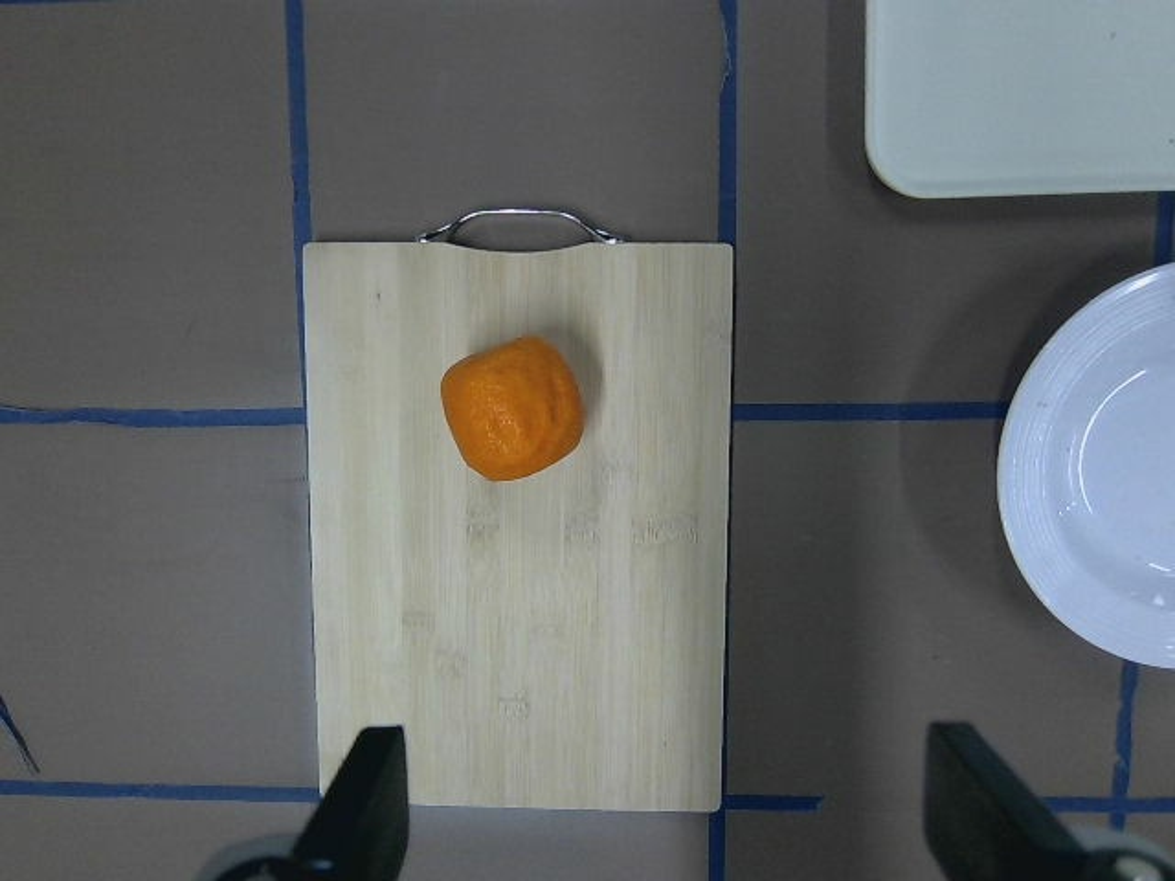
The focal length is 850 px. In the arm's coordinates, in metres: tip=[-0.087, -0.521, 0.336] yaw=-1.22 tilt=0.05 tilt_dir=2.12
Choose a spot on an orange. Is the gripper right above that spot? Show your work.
Orange: pixel (511, 402)
Going straight down, the gripper lands at: (640, 478)
Offset right in the picture ≈ -0.064 m
Offset up in the picture ≈ 0.048 m
Picture right, in the arm's axes = (cos(yaw), sin(yaw)) = (cos(-1.22), sin(-1.22)) = (0.344, -0.939)
Picture up, in the arm's axes = (-sin(yaw), cos(yaw)) = (0.939, 0.344)
Move = offset right × picture right + offset up × picture up = -0.064 × (0.344, -0.939) + 0.048 × (0.939, 0.344) = (0.023, 0.077) m
New position = tip + move = (-0.087, -0.521) + (0.023, 0.077) = (-0.064, -0.444) m
Distance to move = √(0.023² + 0.077²) = 0.080 m
Lined up (within 0.02 m)? 0.080 ≥ 0.02, so no
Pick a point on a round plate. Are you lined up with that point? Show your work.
Round plate: pixel (1087, 445)
Going straight down, the gripper lands at: (640, 478)
Offset right in the picture ≈ 0.244 m
Offset up in the picture ≈ 0.018 m
Picture right, in the arm's axes = (cos(yaw), sin(yaw)) = (cos(-1.22), sin(-1.22)) = (0.344, -0.939)
Picture up, in the arm's axes = (-sin(yaw), cos(yaw)) = (0.939, 0.344)
Move = offset right × picture right + offset up × picture up = 0.244 × (0.344, -0.939) + 0.018 × (0.939, 0.344) = (0.101, -0.223) m
New position = tip + move = (-0.087, -0.521) + (0.101, -0.223) = (0.014, -0.744) m
Distance to move = √(0.101² + (-0.223)²) = 0.245 m
Lined up (within 0.02 m)? 0.245 ≥ 0.02, so no
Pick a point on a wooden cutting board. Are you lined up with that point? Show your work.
Wooden cutting board: pixel (533, 623)
Going straight down, the gripper lands at: (640, 478)
Offset right in the picture ≈ -0.064 m
Offset up in the picture ≈ -0.084 m
Picture right, in the arm's axes = (cos(yaw), sin(yaw)) = (cos(-1.22), sin(-1.22)) = (0.344, -0.939)
Picture up, in the arm's axes = (-sin(yaw), cos(yaw)) = (0.939, 0.344)
Move = offset right × picture right + offset up × picture up = -0.064 × (0.344, -0.939) + (-0.084) × (0.939, 0.344) = (-0.101, 0.031) m
New position = tip + move = (-0.087, -0.521) + (-0.101, 0.031) = (-0.188, -0.490) m
Distance to move = √((-0.101)² + 0.031²) = 0.106 m
Lined up (within 0.02 m)? 0.106 ≥ 0.02, so no
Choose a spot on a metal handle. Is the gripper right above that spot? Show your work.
Metal handle: pixel (443, 234)
Going straight down, the gripper lands at: (640, 478)
Offset right in the picture ≈ -0.110 m
Offset up in the picture ≈ 0.139 m
Picture right, in the arm's axes = (cos(yaw), sin(yaw)) = (cos(-1.22), sin(-1.22)) = (0.344, -0.939)
Picture up, in the arm's axes = (-sin(yaw), cos(yaw)) = (0.939, 0.344)
Move = offset right × picture right + offset up × picture up = -0.110 × (0.344, -0.939) + 0.139 × (0.939, 0.344) = (0.093, 0.151) m
New position = tip + move = (-0.087, -0.521) + (0.093, 0.151) = (0.006, -0.370) m
Distance to move = √(0.093² + 0.151²) = 0.177 m
Lined up (within 0.02 m)? 0.177 ≥ 0.02, so no
